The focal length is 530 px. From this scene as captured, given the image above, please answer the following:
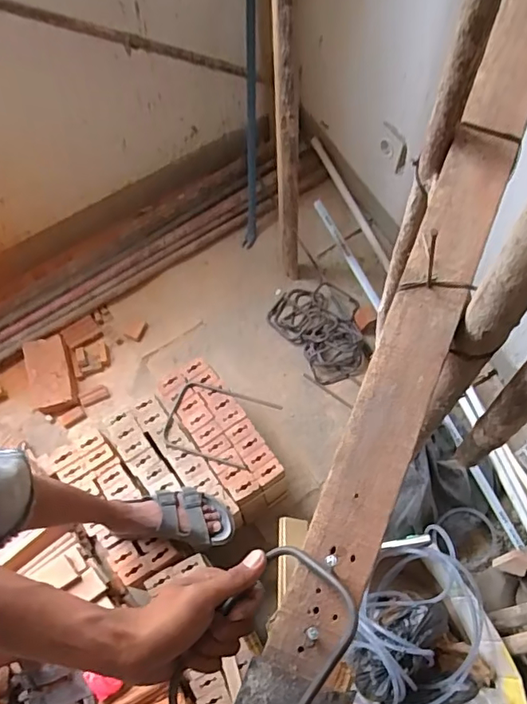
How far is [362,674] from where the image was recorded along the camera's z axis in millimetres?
916

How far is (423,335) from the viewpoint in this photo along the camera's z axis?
1.470 feet

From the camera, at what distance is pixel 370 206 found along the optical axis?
1706 millimetres

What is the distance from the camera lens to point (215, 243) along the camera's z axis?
170.2cm

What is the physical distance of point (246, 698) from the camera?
0.328m

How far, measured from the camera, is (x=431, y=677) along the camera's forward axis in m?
0.973

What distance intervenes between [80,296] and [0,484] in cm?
97.3

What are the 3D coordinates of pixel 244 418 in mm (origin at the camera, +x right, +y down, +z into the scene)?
(-33, 174, 1199)

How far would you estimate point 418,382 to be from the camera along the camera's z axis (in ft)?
1.410

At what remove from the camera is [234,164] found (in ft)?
6.085

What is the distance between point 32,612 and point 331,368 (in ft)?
3.885

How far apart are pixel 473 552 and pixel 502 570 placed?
0.533 feet

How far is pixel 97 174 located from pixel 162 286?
31.1 centimetres

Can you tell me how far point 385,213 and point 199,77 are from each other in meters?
0.576

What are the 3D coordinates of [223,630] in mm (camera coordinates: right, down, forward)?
(-30, 215, 364)

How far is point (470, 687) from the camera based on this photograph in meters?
0.899

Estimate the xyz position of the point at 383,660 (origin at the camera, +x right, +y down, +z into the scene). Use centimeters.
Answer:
(24.4, 62.7, 91.2)

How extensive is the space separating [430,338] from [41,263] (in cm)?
141.6
